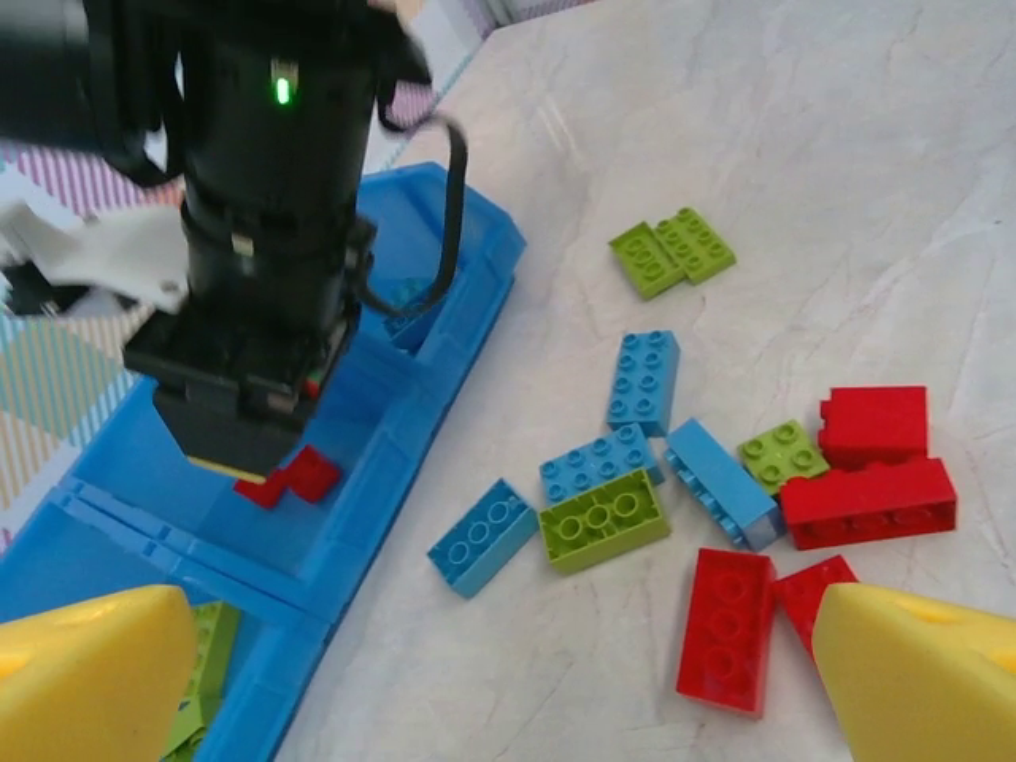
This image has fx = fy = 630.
**Question:** Teleop here, how wide is the blue brick @ <724, 488> so I can set the jaws? [cm] Digits only.
**Answer:** 2.4

**Question:** Please check if the green brick @ <611, 519>'s width goes beyond 2 centimetres. (yes/no)
**Answer:** yes

**Question:** Depth reading at the green brick @ <611, 519>? [cm] Digits only.
**Answer:** 32.5

**Question:** For my lab report, what is the width of the blue lego @ <499, 524>? [cm] Digits only.
**Answer:** 3.6

**Question:** Looking at this picture, how long is the blue brick @ <724, 488>? [cm] Digits only.
**Answer:** 6.9

**Question:** Length of the green brick @ <611, 519>? [cm] Digits only.
**Answer:** 6.3

**Question:** What's the camera depth reading for the blue lego @ <499, 524>? [cm] Digits only.
**Answer:** 35.4

